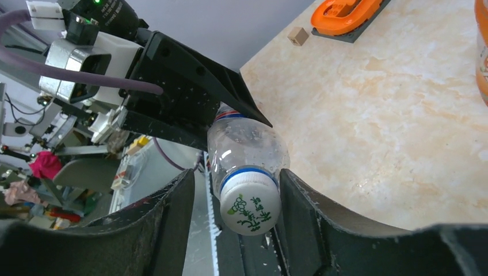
1. Which direction and how far sideways to align the fingertips with the white cap?
0.007 m right
2. How far forward, along the gripper's axis, is the bottle seen at 248,150 from the tips of the jaws?
0.019 m
3. Give the lateral move that would center the gripper on the bottle seen at 248,150.
0.007 m right
